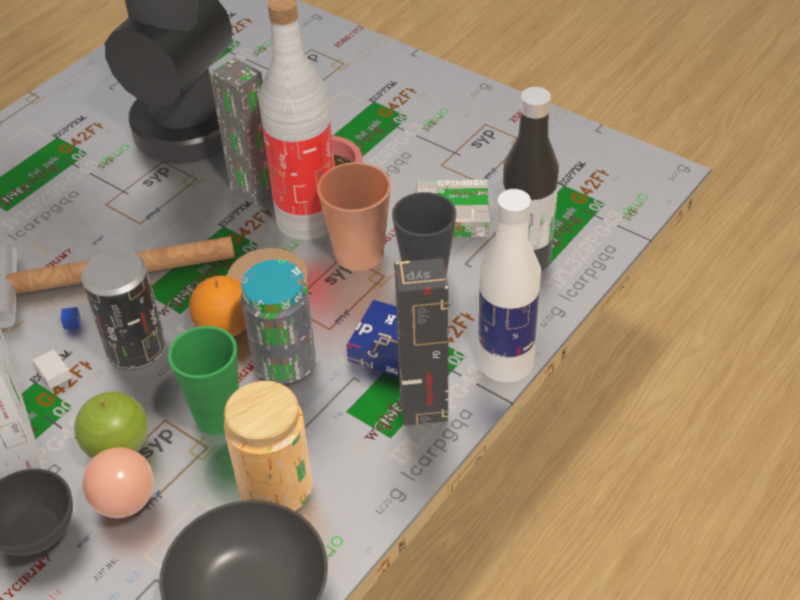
the hammer at x=73, y=270 z distance from camera: 1.34m
camera-to-bottle at x=535, y=170 distance: 1.24m
the block at x=52, y=368 depth (from camera): 1.25m
the surface at x=528, y=409 range from camera: 2.26m
